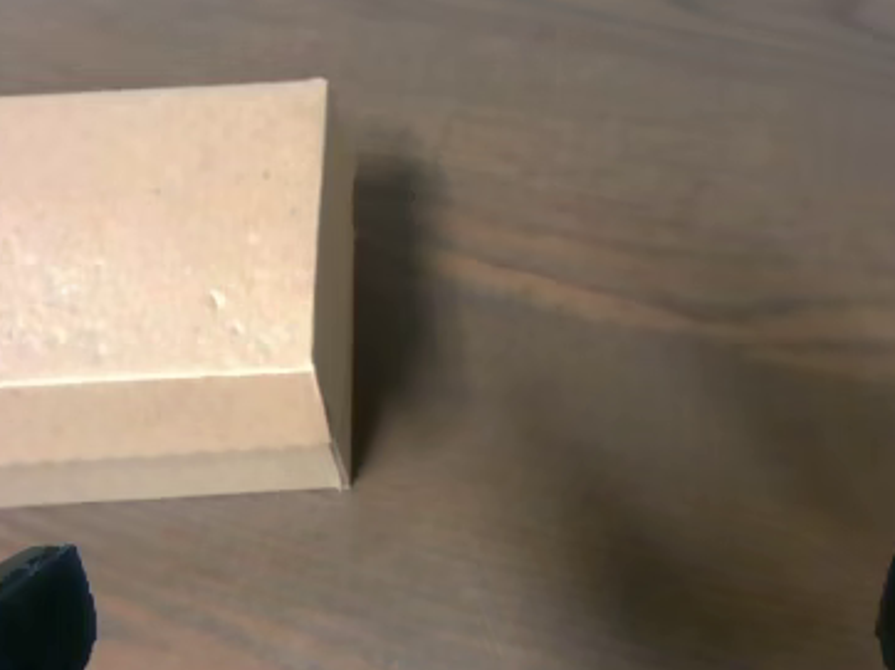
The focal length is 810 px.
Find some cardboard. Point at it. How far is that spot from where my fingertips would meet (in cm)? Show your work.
Where the fingertips would meet: pixel (468, 605), depth ≈ 9.5 cm
Cardboard: pixel (23, 317), depth ≈ 25.0 cm
Forward = object depth - fingertip depth = 25.0 - 9.5 = 15.5 cm
Right of the fingertips ≈ -14.0 cm
Down from the fingertips ≈ -3.3 cm
Total distance = sqrt(forward^2 + right^2 + down^2) = sqrt(15.5^2 + (-14.0)^2 + (-3.3)^2) = 21.1 cm
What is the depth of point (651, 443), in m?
0.340
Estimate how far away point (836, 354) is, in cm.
36.3
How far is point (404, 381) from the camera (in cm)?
35.7
